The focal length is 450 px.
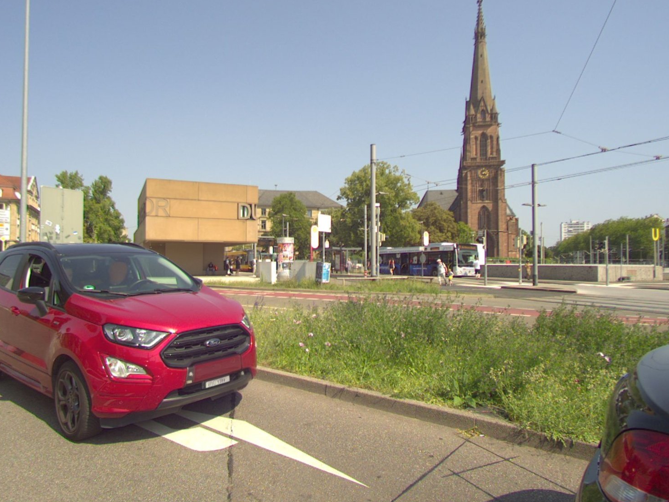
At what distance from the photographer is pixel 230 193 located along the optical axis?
36877 mm

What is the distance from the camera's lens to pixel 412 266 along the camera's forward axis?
43.2m

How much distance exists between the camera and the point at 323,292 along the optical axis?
19.7 m

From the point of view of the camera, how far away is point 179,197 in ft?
115

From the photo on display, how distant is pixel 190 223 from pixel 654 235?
1543 inches

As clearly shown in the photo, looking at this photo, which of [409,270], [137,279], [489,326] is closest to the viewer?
[137,279]

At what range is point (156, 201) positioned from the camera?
34.1 meters

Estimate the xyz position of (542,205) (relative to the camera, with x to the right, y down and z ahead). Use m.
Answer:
(12.30, -2.66, 28.55)

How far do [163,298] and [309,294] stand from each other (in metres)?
15.4

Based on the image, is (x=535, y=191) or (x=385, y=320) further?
(x=535, y=191)

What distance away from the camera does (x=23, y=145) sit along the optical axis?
1290 cm

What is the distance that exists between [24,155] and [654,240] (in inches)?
1834

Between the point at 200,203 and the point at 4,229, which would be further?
the point at 4,229

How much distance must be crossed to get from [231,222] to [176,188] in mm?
5106

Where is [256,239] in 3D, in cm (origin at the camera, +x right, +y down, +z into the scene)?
(-664, -95, 3775)

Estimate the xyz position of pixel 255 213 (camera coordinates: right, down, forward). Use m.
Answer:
(-6.74, -3.06, 38.10)

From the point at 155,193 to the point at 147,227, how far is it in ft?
8.66

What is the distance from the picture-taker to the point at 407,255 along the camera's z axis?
47913 mm

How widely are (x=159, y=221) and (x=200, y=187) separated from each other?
165 inches

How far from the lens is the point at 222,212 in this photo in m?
36.5

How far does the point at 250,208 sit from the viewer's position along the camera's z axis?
124 ft

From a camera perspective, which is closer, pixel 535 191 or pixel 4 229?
pixel 535 191

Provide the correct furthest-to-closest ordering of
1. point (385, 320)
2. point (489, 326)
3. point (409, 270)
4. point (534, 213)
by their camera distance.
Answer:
point (409, 270), point (534, 213), point (385, 320), point (489, 326)
